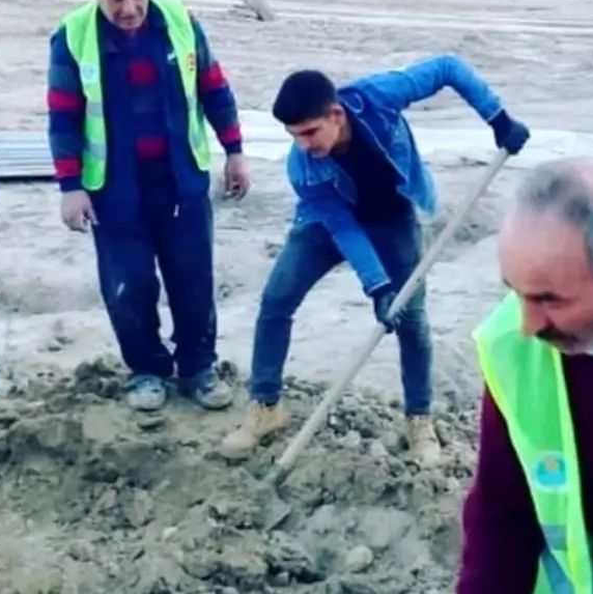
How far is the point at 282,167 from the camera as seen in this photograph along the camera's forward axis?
397 inches

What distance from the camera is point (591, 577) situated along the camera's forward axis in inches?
106

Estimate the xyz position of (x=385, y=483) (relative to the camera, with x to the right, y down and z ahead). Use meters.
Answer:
(0.27, 0.58, 4.90)

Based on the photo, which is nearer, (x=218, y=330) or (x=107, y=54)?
(x=107, y=54)

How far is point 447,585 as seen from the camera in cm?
457

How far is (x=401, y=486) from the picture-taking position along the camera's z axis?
4.89 meters

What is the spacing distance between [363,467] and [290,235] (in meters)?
0.78

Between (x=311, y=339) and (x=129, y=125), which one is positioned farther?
(x=311, y=339)

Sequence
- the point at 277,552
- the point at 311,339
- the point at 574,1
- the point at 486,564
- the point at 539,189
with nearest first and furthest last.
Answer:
1. the point at 539,189
2. the point at 486,564
3. the point at 277,552
4. the point at 311,339
5. the point at 574,1

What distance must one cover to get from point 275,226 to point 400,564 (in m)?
4.13

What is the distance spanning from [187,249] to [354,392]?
0.83 metres

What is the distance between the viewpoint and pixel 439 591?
4.54 m

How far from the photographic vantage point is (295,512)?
16.2 ft

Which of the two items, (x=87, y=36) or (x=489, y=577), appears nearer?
(x=489, y=577)

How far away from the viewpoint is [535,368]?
253 centimetres

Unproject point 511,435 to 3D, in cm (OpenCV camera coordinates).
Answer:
(35, 23, 259)

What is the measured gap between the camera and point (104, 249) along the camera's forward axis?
5439 millimetres

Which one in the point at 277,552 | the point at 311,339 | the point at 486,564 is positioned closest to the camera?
the point at 486,564

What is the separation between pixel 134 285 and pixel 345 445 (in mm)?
939

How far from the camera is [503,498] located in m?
2.70

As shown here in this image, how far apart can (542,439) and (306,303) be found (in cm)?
471

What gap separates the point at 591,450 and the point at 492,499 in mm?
227

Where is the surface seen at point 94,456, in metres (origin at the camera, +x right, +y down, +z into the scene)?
(-0.66, 0.52, 5.24)
